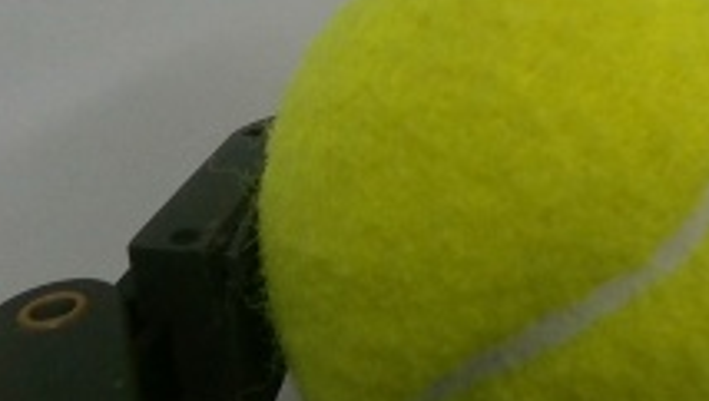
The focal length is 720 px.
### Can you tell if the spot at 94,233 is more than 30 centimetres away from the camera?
No.

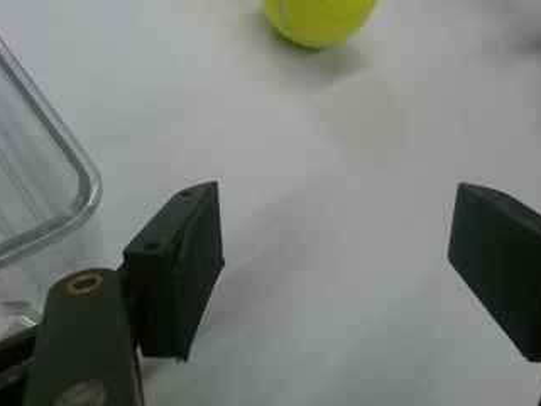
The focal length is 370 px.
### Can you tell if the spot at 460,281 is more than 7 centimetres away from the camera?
Yes.

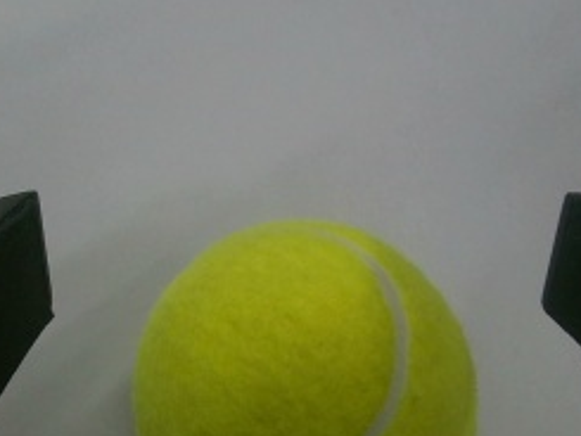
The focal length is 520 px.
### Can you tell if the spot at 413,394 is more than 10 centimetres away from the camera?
No.

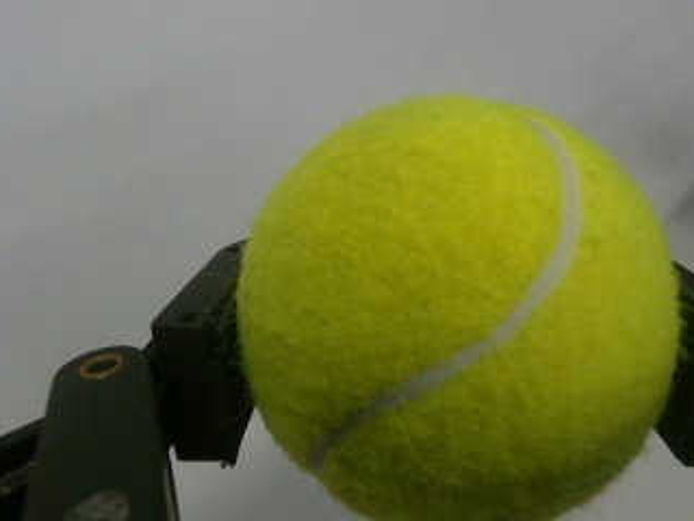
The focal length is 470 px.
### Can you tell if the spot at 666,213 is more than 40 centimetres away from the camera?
No.

